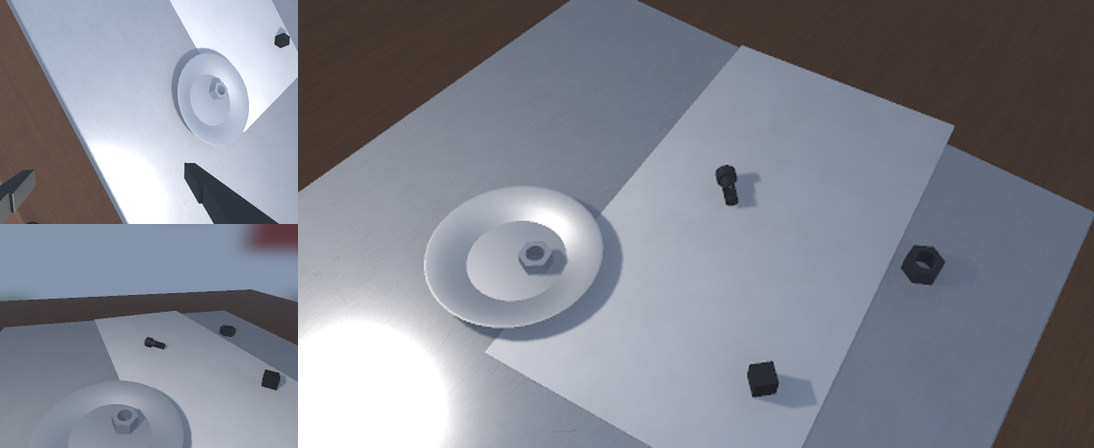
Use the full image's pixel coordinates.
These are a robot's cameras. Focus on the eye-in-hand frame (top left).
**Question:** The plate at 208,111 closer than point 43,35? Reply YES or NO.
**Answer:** NO

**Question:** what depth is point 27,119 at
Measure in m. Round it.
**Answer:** 1.20 meters

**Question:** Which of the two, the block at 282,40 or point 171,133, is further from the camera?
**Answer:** The block at 282,40

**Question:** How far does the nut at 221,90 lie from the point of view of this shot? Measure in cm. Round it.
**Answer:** 56 centimeters

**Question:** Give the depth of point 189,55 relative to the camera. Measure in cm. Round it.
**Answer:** 55 centimeters

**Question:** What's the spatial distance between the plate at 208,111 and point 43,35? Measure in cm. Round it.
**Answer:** 34 centimeters

